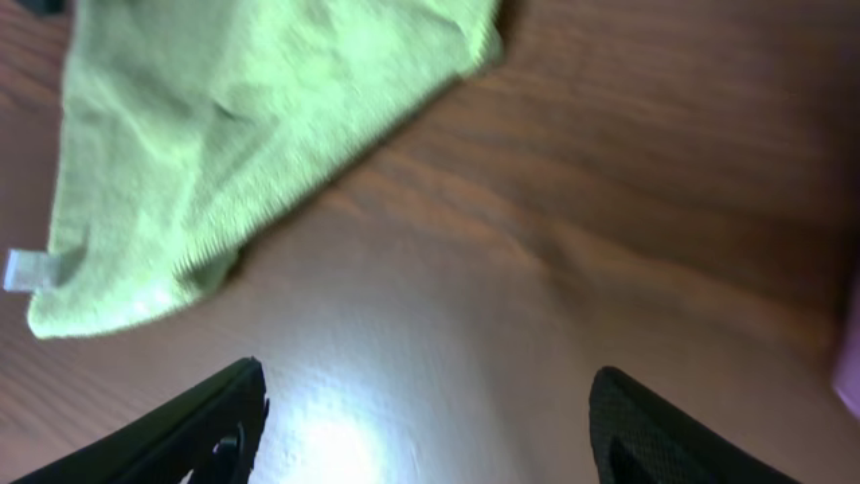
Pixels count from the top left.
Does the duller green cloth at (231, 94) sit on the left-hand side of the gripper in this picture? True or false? true
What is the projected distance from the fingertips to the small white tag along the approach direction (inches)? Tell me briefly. Approx. 6.4 inches.
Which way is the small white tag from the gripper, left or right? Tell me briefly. Left for the small white tag.
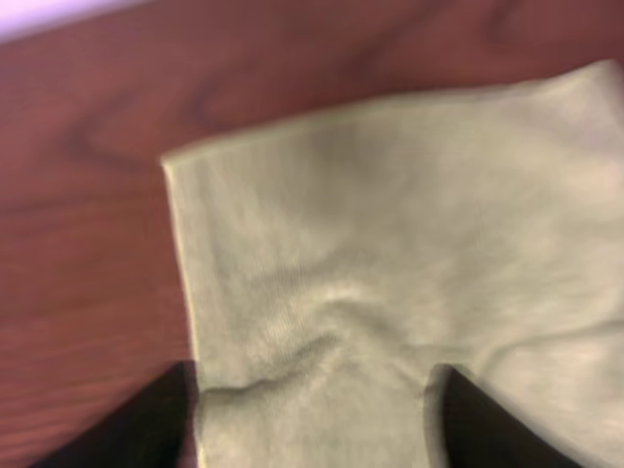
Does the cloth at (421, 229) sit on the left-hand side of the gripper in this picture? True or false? false
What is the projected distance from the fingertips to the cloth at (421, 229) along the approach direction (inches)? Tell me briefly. Approx. 6.4 inches.
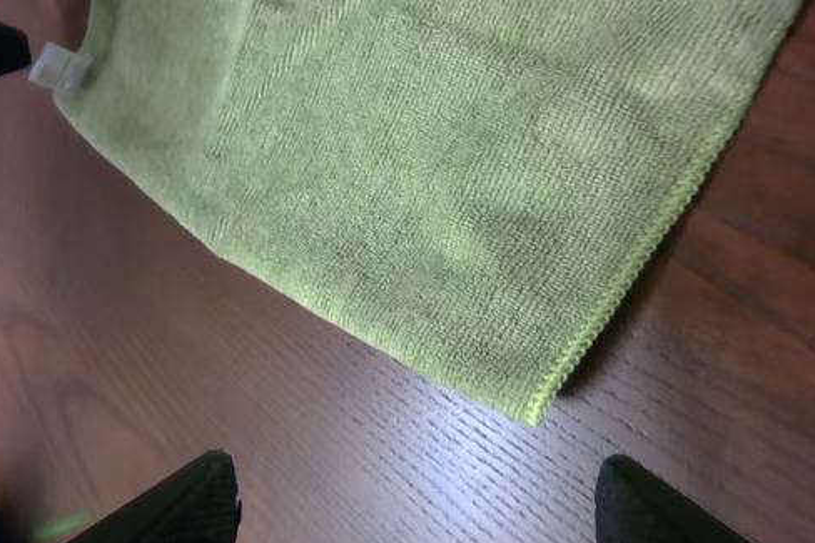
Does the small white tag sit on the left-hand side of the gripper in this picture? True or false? true
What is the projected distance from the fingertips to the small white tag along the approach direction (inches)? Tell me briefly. Approx. 9.0 inches.
